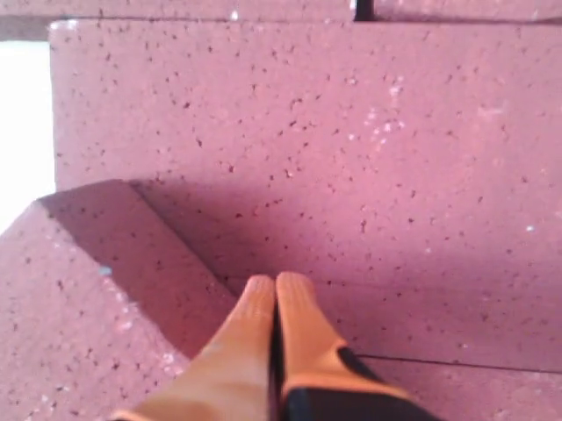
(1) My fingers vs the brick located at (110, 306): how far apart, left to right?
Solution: Left by 4.6 centimeters
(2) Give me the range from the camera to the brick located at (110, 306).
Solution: Approx. 12.1 centimeters
